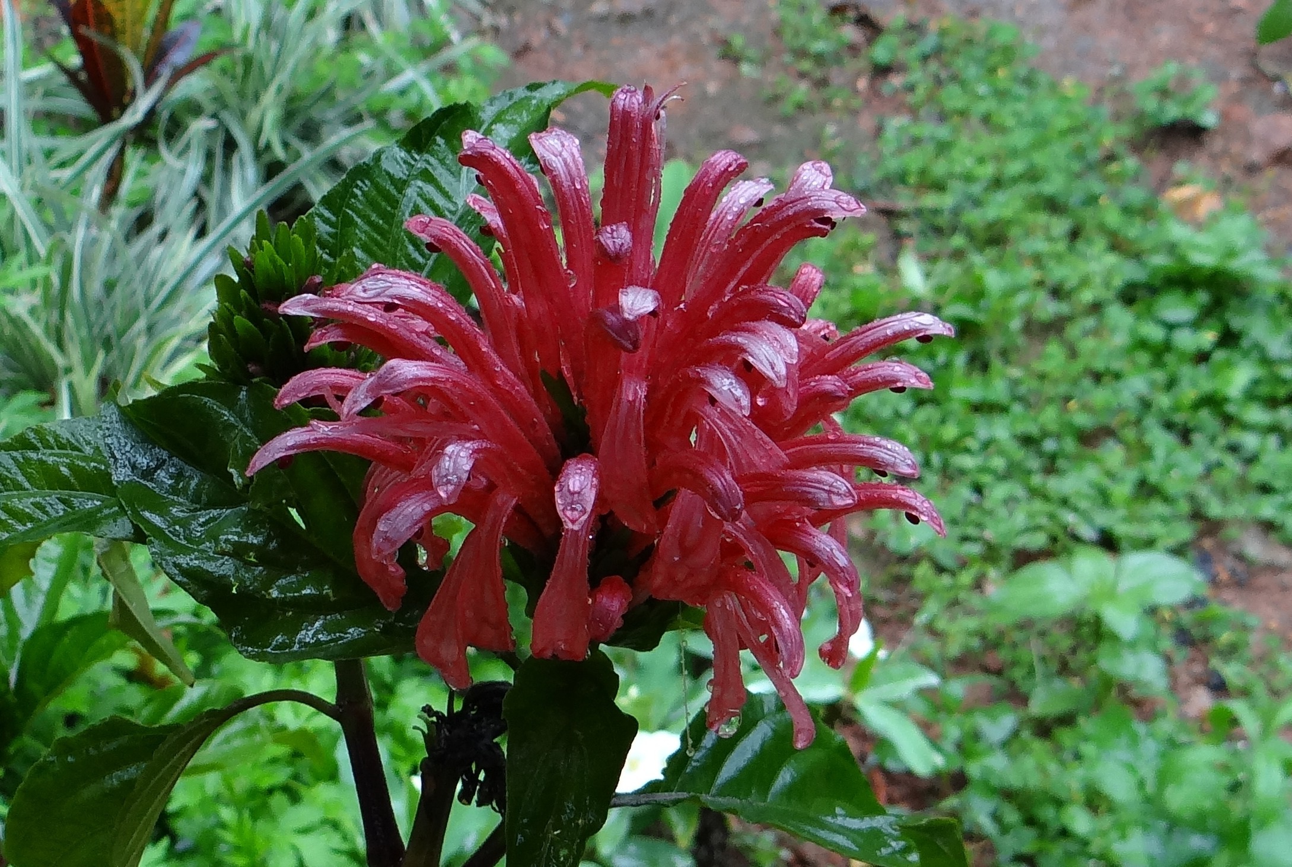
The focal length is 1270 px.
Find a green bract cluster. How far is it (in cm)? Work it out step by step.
Pixel: (257, 314)
Opposite edges: (258, 379), (282, 224)
Size in the image = sqrt((282 - 258)^2 + (379 - 224)^2) = 157 px
True size ≈ 3.3 cm
Distance = focal length * true size / size in the image = 1270 * 3.3 / 157 = 26.7 cm
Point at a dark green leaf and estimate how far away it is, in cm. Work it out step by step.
Pixel: (251, 525)
Opposite edges: (132, 403), (378, 654)
Size in the image = sqrt((378 - 132)^2 + (654 - 403)^2) = 351 px
True size ≈ 6.9 cm
Distance = focal length * true size / size in the image = 1270 * 6.9 / 351 = 25.0 cm
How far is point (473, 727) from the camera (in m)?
0.259
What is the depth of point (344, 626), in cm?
24.6
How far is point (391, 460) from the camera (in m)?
0.243
